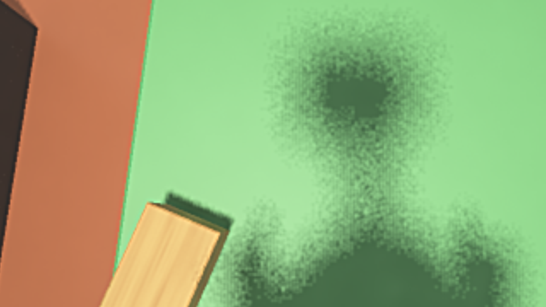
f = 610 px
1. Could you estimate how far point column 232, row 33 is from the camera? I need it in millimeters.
337 millimeters
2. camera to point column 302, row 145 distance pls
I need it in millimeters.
329 millimeters
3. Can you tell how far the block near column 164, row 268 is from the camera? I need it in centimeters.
27.8 centimeters
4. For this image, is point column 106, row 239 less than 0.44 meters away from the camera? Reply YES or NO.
NO
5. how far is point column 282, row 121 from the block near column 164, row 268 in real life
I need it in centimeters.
10.2 centimeters
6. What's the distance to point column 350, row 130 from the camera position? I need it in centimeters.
32.9 centimeters
